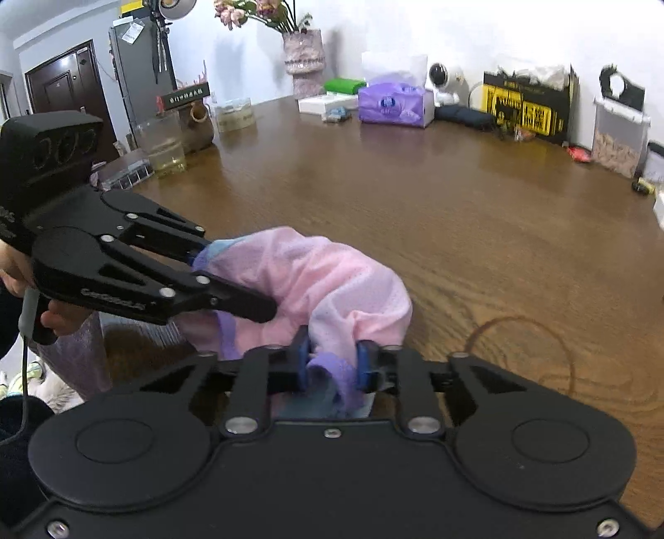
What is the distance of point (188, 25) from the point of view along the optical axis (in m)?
1.69

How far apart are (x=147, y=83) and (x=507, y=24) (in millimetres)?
3171

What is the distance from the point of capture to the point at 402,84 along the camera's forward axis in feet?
1.72

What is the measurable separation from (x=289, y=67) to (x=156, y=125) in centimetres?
58.8

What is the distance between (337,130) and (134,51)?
10.094 feet

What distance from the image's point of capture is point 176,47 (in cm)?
206.7

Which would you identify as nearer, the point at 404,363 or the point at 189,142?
the point at 404,363

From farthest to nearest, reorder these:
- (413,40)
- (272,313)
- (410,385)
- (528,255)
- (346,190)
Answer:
(413,40) → (346,190) → (528,255) → (272,313) → (410,385)

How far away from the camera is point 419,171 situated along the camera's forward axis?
38.0 centimetres

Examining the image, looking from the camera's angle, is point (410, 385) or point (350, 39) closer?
point (410, 385)

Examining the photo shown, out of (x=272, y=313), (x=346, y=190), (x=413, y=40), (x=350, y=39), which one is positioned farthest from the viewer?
(x=350, y=39)

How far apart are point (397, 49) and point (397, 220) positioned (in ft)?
2.33

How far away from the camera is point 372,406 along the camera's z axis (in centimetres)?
14.4

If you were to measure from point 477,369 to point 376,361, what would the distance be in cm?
3.4

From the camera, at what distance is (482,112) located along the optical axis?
52.9cm

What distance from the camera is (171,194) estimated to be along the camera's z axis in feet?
1.41

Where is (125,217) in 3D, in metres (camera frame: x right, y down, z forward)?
(-0.132, -0.028, 0.167)

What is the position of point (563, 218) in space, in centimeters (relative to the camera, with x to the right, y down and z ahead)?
(25.5, -4.7, 27.0)

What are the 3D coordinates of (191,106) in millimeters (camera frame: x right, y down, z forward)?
(-271, -301, 510)

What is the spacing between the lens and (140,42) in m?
2.06

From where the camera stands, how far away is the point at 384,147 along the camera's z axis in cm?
46.2

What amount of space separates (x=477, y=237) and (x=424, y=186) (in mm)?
112

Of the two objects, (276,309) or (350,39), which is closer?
(276,309)
